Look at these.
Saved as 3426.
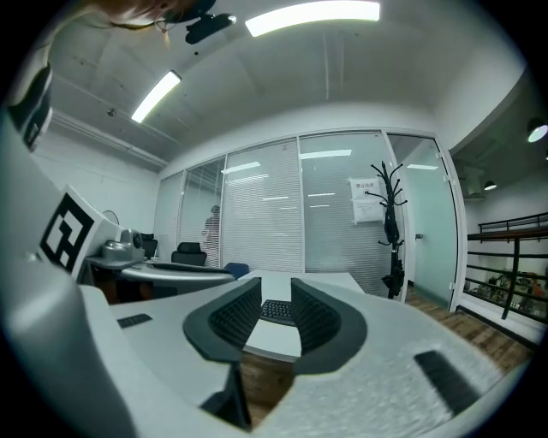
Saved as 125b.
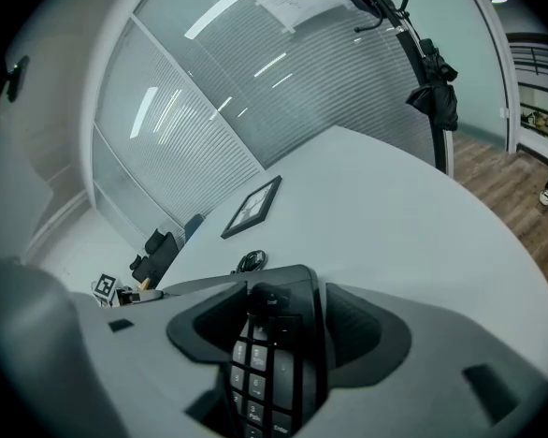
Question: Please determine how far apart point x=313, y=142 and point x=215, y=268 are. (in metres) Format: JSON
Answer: {"value_m": 0.59}

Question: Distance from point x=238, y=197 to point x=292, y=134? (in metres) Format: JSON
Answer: {"value_m": 0.42}

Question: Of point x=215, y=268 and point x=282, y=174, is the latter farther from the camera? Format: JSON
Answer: {"value": true}

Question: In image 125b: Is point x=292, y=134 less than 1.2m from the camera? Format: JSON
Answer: {"value": true}

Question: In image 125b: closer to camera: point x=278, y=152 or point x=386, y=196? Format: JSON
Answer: {"value": "point x=386, y=196"}

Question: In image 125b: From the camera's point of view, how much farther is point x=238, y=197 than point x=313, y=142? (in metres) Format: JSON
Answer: {"value_m": 0.11}

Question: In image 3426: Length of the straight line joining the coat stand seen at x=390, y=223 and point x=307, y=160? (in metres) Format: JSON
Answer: {"value_m": 1.07}

